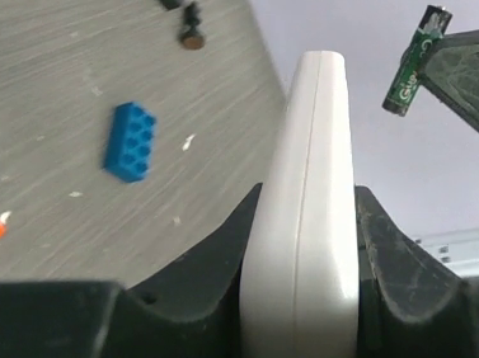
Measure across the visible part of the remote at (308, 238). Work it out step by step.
Actual span ≈ 1.6 cm
Endpoints: (249, 238), (356, 238)
Apparent span = 356 − 249 = 107 px
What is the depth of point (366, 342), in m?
0.082
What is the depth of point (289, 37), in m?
0.838
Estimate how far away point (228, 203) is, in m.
0.623
